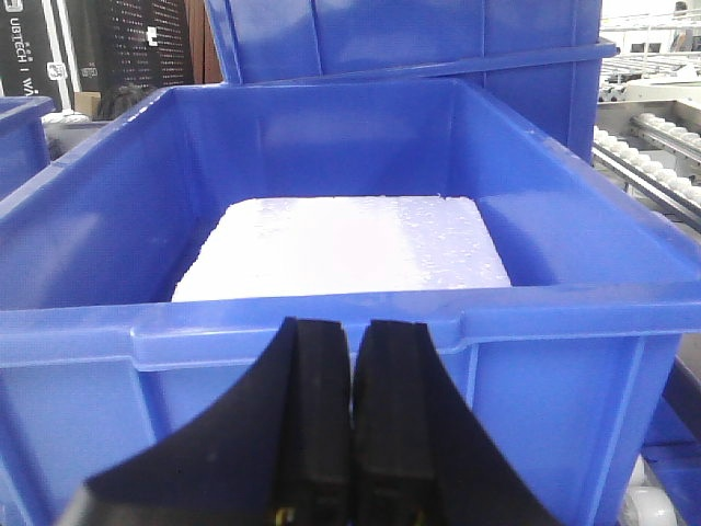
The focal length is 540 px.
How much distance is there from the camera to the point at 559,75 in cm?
63.1

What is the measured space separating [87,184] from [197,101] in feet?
0.91

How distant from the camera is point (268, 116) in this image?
0.63 m

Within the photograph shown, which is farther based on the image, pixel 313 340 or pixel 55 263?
pixel 55 263

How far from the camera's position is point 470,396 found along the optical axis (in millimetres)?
229

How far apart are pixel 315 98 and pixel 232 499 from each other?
1.948 feet

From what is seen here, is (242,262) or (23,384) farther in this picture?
(242,262)

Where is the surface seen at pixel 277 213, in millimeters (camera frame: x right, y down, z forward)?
(-60, -24, 522)

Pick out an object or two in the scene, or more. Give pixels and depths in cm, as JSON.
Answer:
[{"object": "white foam slab", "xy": [345, 247], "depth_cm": 44.5}]

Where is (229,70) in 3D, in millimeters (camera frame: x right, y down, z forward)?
(-127, -192, 626)

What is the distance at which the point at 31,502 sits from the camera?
0.831 ft

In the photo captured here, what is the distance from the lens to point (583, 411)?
24.3 centimetres

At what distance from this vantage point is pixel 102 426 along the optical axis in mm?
236

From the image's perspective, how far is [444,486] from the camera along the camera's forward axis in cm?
6.9

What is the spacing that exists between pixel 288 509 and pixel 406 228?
1.341 feet

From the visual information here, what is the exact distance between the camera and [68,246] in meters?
0.34

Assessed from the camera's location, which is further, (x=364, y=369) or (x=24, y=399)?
(x=24, y=399)

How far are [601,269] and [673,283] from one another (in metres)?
0.07
